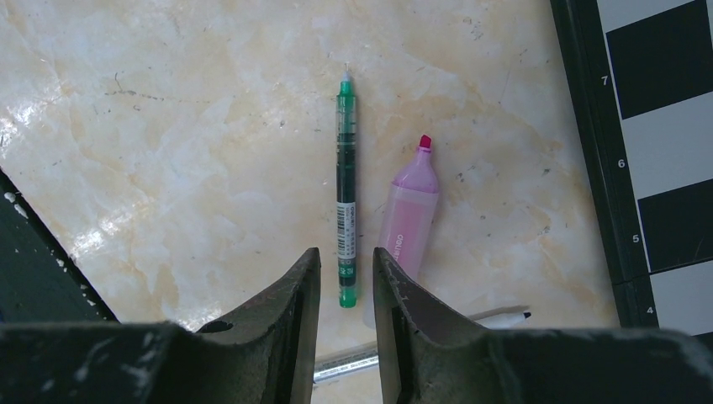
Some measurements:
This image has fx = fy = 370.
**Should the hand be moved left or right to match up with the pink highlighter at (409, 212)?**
Right.

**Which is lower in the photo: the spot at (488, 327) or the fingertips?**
The spot at (488, 327).

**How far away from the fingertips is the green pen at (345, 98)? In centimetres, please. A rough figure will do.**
7 cm.

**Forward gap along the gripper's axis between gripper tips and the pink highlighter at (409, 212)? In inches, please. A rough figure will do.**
1 in.

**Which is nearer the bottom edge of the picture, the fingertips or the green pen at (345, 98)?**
The fingertips.

